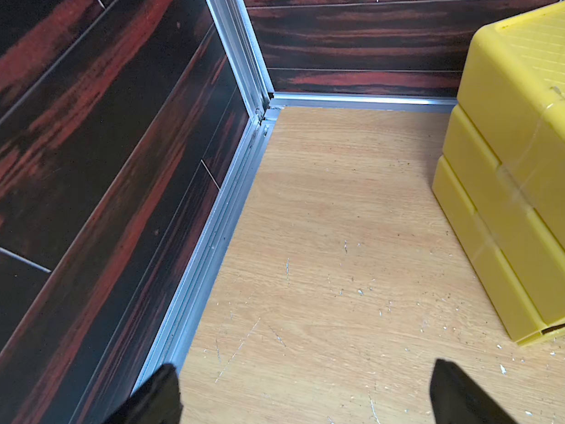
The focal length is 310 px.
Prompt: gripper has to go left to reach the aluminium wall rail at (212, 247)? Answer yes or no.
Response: Yes

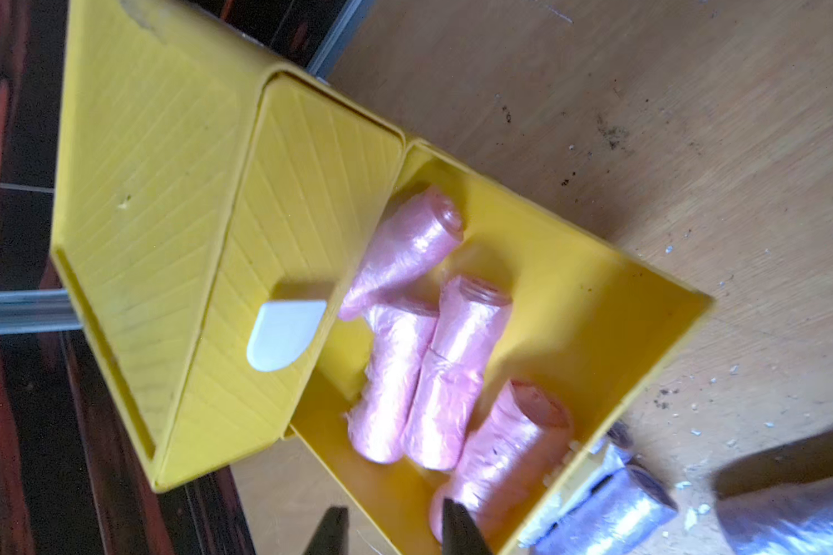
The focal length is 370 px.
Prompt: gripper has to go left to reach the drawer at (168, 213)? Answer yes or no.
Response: Yes

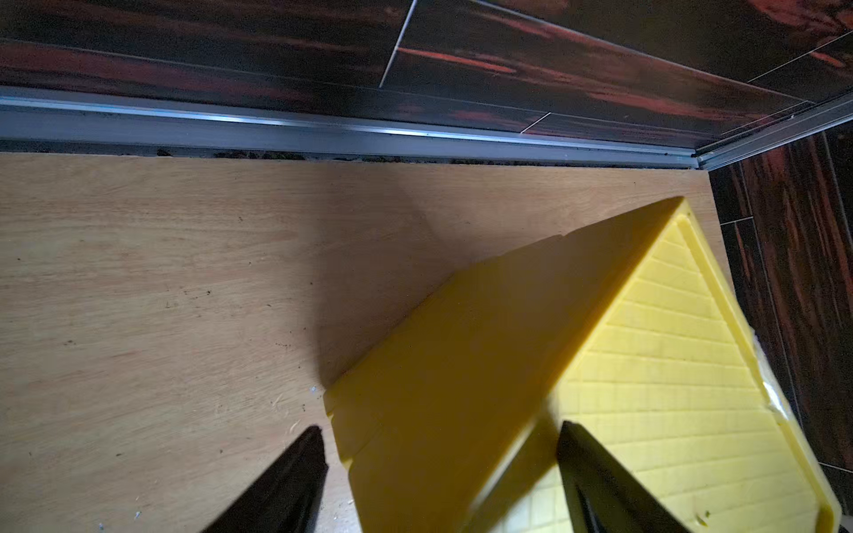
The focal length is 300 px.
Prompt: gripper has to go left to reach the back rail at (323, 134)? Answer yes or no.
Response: Yes

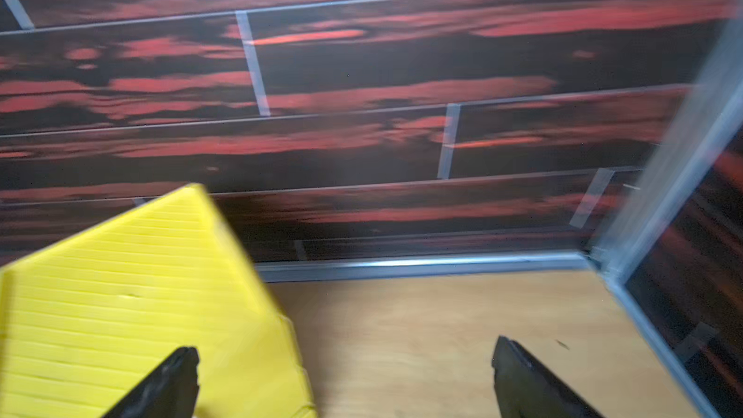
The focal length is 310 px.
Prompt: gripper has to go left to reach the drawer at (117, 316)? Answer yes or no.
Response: Yes

